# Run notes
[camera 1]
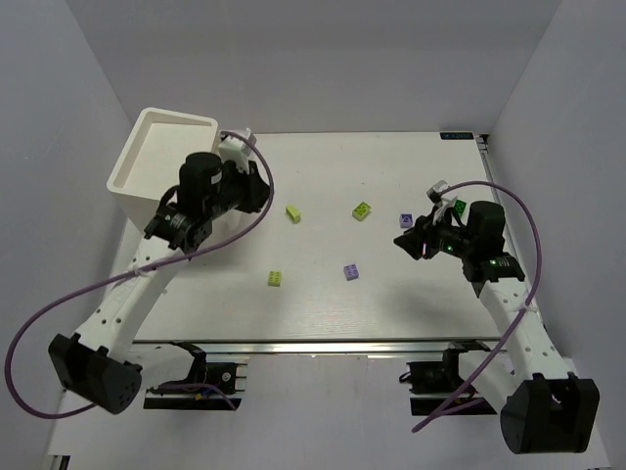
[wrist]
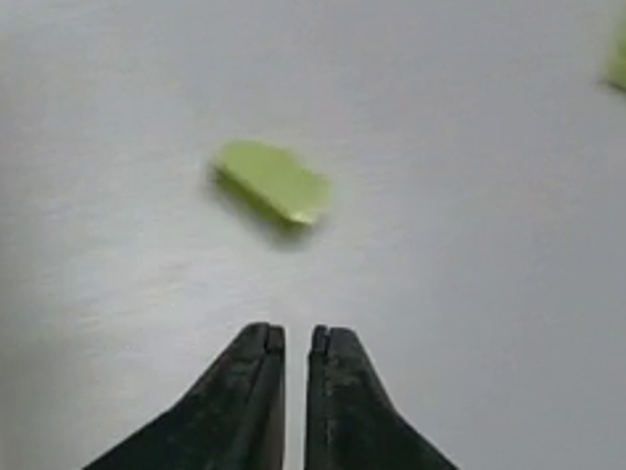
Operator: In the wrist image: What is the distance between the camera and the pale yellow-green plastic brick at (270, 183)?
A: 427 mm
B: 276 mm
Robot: A
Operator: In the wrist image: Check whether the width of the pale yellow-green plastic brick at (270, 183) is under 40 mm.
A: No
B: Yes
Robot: B
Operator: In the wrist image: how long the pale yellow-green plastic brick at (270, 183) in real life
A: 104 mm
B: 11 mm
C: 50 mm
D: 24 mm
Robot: C
